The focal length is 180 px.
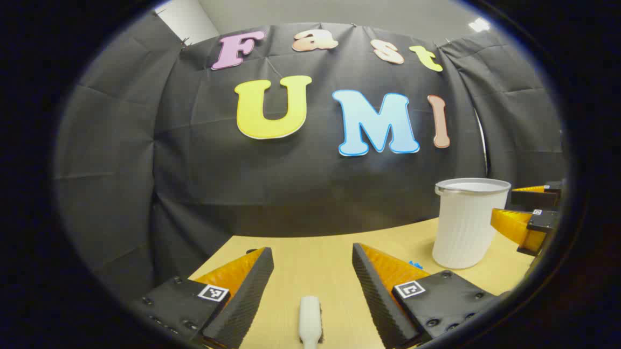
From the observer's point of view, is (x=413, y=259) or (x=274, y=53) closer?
(x=413, y=259)

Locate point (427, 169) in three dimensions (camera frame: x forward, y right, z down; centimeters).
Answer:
(68.6, 55.9, -2.2)

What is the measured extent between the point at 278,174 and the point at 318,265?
0.407m

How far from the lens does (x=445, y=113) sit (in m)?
0.691

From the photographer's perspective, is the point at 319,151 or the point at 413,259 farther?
the point at 319,151

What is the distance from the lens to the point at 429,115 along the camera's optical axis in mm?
688

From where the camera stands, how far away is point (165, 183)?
0.647 meters

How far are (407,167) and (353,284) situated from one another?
579mm

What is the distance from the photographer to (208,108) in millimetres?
655

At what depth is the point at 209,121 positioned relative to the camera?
25.80 inches

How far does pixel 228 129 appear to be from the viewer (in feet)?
2.160

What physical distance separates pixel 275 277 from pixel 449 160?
3.228 feet

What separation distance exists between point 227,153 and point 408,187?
805 millimetres

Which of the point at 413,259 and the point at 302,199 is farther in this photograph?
the point at 302,199

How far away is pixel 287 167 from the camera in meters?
0.667

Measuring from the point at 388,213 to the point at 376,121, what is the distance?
18.02 inches

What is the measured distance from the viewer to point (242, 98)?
659mm

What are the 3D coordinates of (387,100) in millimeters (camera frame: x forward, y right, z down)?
(677, 362, -390)

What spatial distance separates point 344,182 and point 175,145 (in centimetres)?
82.8

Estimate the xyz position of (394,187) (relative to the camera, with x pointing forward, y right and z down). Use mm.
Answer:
(680, 361, 66)

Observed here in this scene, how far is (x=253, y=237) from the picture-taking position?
678mm
